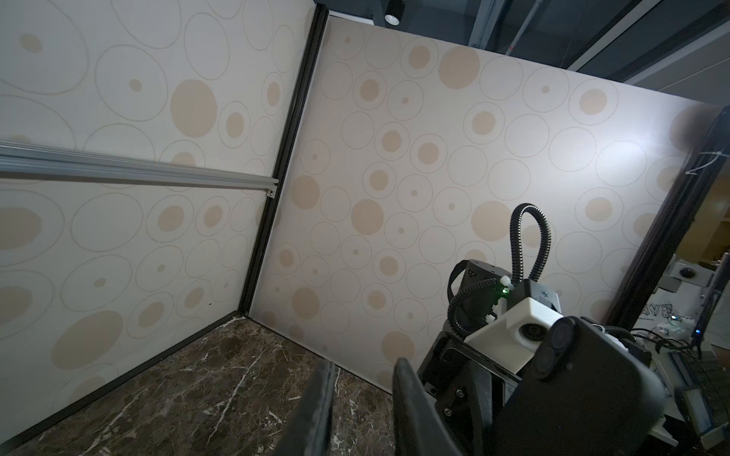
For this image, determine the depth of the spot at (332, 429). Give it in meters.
It's 0.587m away.
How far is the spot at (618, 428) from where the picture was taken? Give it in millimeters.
109mm.
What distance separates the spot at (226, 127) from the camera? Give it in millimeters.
I'd estimate 610mm.
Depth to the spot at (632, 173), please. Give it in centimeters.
The spot at (632, 173) sits about 63.0cm away.
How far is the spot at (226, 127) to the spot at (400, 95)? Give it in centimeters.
About 47.8cm.
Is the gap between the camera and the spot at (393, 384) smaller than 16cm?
Yep
